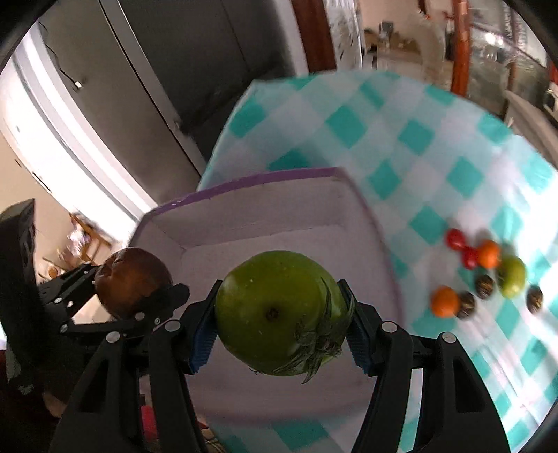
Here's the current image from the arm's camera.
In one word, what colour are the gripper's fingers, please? Black
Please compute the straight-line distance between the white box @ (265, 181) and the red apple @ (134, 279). 19.5 centimetres
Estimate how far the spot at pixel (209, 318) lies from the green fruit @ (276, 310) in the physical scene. 3.2 centimetres
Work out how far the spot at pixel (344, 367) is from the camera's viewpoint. 22.6 centimetres
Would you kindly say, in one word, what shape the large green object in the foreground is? Round
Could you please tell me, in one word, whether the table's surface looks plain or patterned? Patterned
